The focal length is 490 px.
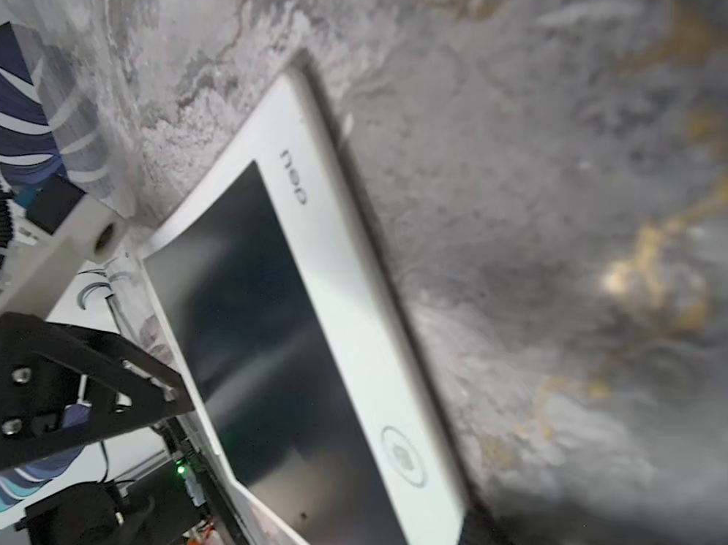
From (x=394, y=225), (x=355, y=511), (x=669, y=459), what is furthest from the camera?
(x=355, y=511)

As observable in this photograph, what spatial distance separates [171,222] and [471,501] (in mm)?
153

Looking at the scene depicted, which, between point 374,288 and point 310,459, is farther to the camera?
point 310,459

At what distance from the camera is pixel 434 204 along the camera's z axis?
0.08 meters

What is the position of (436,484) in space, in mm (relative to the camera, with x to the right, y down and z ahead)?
(14, 40, 102)

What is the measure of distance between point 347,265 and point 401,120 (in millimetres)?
32

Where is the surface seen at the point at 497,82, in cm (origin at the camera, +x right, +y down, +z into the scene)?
(1.6, -2.2, 6.4)

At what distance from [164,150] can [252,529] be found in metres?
0.26

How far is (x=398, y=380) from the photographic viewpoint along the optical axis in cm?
9.9

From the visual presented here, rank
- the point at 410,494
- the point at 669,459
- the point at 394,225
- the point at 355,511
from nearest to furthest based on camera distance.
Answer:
the point at 669,459 → the point at 394,225 → the point at 410,494 → the point at 355,511

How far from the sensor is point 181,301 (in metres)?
0.23

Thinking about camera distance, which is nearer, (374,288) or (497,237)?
(497,237)

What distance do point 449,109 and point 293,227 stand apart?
0.05 metres

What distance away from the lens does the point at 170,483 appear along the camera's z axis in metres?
0.45

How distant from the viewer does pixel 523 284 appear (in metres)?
0.07

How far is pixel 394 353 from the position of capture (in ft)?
0.32

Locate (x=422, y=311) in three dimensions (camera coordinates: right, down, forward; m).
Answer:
(0.010, 0.007, 0.093)

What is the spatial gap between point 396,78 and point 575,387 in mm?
50

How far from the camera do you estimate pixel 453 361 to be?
0.299 ft

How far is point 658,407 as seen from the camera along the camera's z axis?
0.210 feet

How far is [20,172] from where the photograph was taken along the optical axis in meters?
0.53

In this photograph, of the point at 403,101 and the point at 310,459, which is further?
the point at 310,459

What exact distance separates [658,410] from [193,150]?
140 mm
